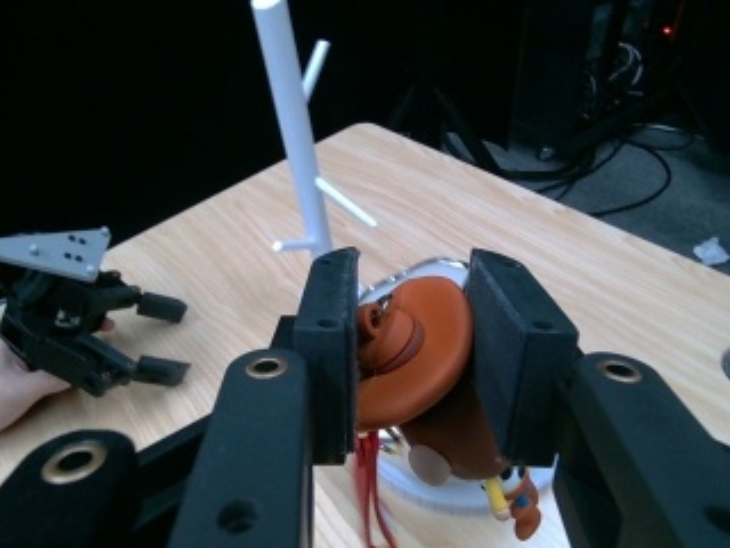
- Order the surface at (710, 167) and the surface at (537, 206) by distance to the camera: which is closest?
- The surface at (537, 206).
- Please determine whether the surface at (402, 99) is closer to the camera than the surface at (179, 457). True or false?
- False.
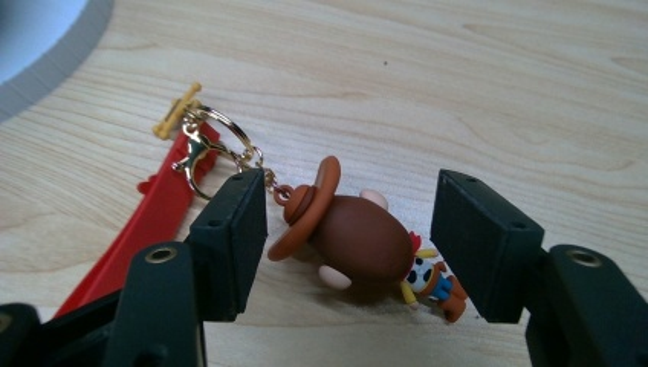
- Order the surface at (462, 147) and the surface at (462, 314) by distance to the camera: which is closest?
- The surface at (462, 314).
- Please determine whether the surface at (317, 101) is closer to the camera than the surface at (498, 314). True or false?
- False.
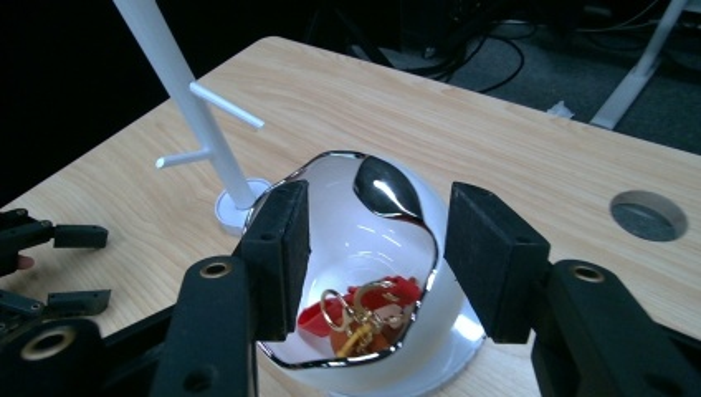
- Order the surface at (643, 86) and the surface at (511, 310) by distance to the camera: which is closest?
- The surface at (511, 310).
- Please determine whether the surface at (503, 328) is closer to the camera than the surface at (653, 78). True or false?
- True.
